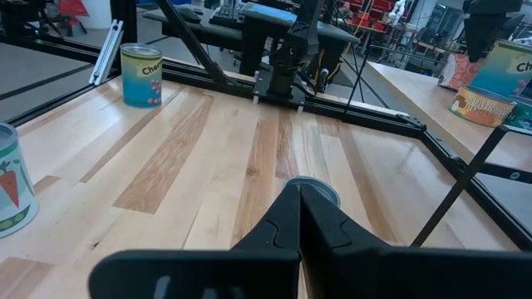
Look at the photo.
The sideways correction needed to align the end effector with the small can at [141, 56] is twenty-three centimetres left.
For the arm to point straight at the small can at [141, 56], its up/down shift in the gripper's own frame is five centimetres up.
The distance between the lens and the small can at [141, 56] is forty-four centimetres.
